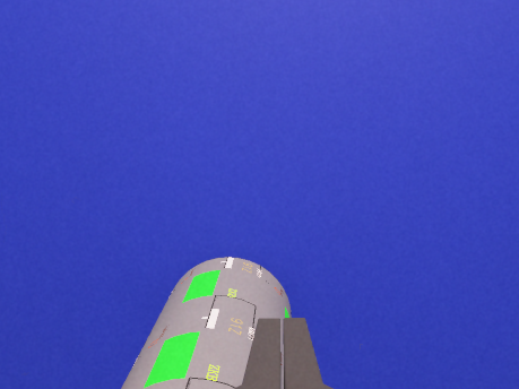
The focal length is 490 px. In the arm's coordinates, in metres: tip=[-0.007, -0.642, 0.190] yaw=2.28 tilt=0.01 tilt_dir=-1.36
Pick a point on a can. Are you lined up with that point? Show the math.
Can: pixel (202, 338)
Where the gripper would land: (283, 203)
Offset right in the picture: about -0.029 m
Offset up in the picture: about -0.026 m
Picture right, in the arm's axes = (cos(yaw), sin(yaw)) = (cos(2.28), sin(2.28)) = (-0.651, 0.759)
Picture up, in the arm's axes = (-sin(yaw), cos(yaw)) = (-0.759, -0.651)
Move = offset right * picture right + offset up * picture up = -0.029 * (-0.651, 0.759) + (-0.026) * (-0.759, -0.651) = (0.039, -0.005) m
Goal = tip + move = (-0.007, -0.642) + (0.039, -0.005) = (0.032, -0.647) m
Length of the move = sqrt(0.039^2 + (-0.005)^2) = 0.039 m
Lined up (within 0.02 m)? 0.039 >= 0.02, so no
